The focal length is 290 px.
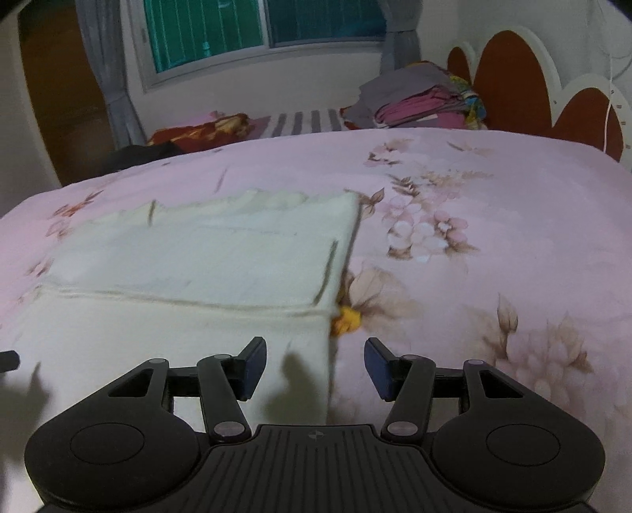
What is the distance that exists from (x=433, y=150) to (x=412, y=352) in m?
0.350

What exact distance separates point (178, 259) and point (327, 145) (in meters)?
0.294

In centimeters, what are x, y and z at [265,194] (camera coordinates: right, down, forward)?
(-5.7, -9.1, 33.4)

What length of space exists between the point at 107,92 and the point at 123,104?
0.530ft

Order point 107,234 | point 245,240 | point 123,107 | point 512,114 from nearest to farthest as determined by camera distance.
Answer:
point 245,240, point 107,234, point 512,114, point 123,107

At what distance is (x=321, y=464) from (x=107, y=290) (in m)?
0.286

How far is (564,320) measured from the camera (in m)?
0.171

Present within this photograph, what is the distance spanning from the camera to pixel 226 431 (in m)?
0.055

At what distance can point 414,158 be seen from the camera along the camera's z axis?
0.382m

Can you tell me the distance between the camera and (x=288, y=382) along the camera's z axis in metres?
0.170

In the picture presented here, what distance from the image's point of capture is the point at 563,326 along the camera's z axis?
167mm

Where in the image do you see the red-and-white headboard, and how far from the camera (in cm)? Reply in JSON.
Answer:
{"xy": [509, 79], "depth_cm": 84.6}

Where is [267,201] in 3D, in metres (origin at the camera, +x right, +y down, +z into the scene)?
(-0.052, -0.079, 0.323)

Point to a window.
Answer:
[261, 28]

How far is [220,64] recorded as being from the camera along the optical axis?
1463mm

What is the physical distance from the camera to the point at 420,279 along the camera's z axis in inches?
8.97

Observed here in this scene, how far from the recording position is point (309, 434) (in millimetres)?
56

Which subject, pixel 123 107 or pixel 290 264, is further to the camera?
pixel 123 107

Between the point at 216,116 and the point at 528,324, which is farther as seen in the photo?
the point at 216,116
